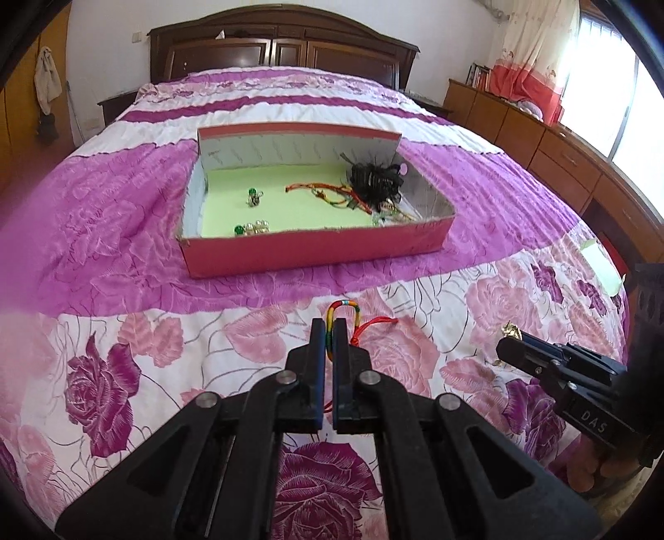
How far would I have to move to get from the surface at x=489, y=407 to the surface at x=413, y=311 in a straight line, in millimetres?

114 millimetres or so.

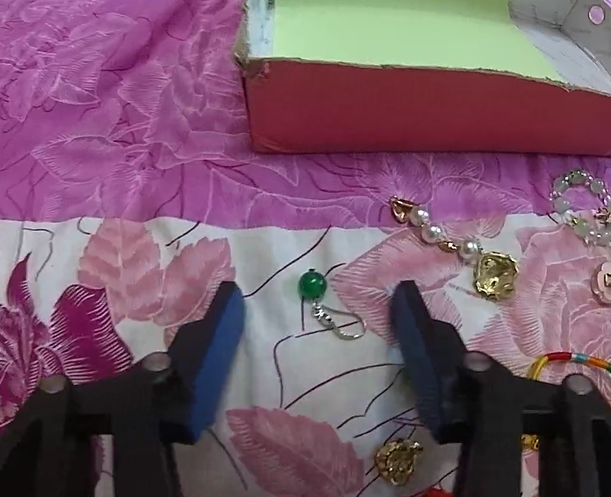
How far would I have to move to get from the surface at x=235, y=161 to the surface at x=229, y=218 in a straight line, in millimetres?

28 millimetres or so.

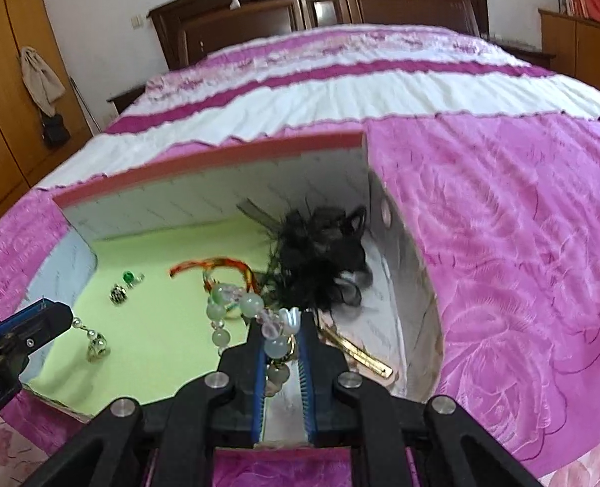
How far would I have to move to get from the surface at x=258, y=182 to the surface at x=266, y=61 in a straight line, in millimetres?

1034 millimetres or so.

